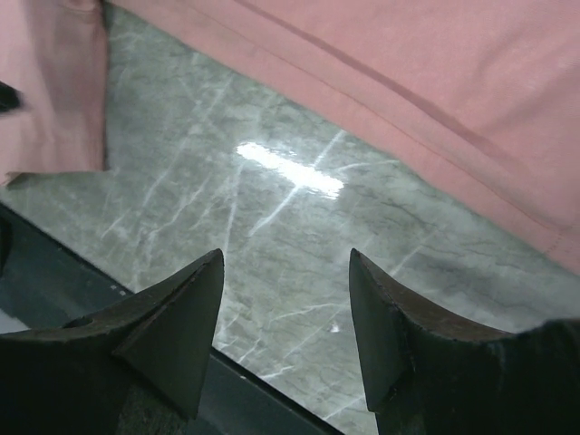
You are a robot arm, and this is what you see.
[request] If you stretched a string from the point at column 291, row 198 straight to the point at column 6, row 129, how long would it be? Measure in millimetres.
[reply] 298 mm.
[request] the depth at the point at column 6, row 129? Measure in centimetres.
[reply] 33.1 cm.
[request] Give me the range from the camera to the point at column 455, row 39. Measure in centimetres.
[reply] 16.8 cm.
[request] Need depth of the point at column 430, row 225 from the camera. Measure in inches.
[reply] 7.5 in.
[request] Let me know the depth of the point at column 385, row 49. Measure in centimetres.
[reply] 18.2 cm.
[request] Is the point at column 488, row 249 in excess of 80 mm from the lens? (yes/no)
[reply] Yes.
